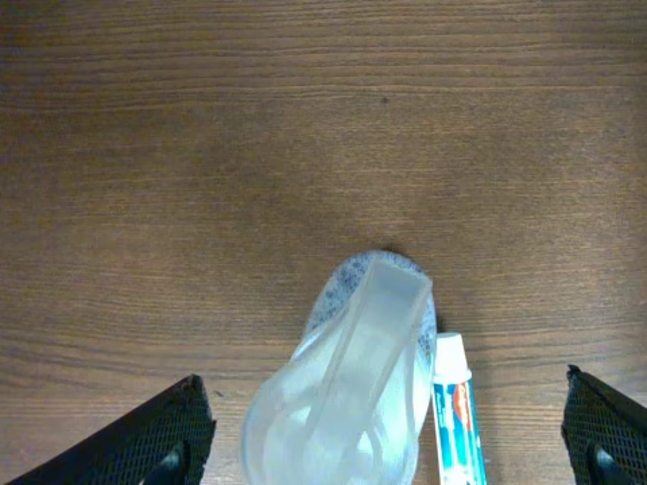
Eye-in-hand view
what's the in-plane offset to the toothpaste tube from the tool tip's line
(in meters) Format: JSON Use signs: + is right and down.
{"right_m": 0.033, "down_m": 0.100}
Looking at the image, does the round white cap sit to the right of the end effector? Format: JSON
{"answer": true}
